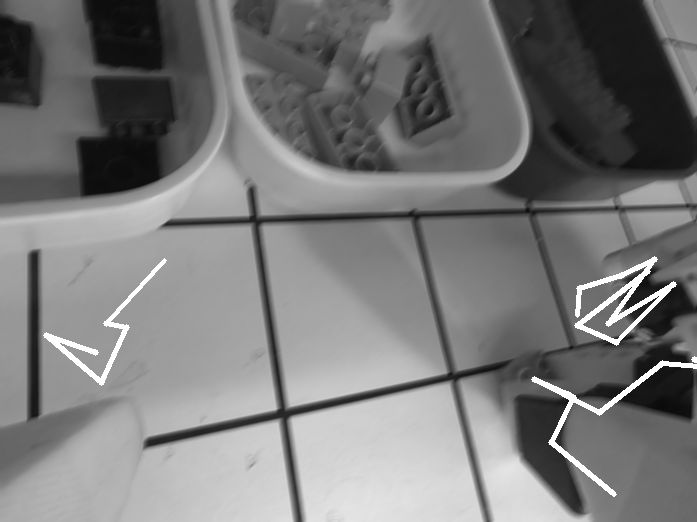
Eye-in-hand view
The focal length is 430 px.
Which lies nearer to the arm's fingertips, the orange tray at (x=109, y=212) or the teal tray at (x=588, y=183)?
It's the orange tray that's closer.

